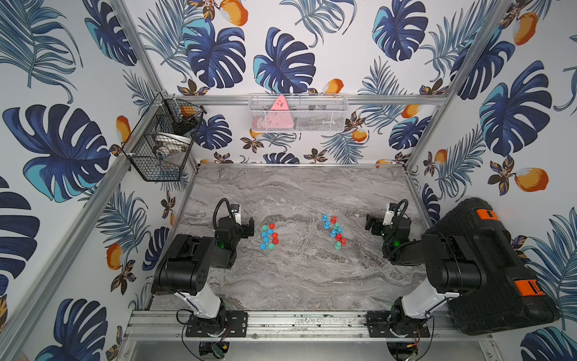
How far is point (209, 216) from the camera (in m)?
1.052
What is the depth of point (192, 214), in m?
1.046
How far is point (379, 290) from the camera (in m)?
0.835
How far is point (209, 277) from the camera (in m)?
0.866
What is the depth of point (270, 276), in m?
0.868
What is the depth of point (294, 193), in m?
1.124
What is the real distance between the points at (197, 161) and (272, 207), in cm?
54.4
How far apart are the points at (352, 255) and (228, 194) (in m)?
0.648
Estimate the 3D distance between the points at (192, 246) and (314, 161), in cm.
87.3
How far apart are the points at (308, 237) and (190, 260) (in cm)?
53.9
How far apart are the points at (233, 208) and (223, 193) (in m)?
0.329
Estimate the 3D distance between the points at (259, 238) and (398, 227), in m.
0.547
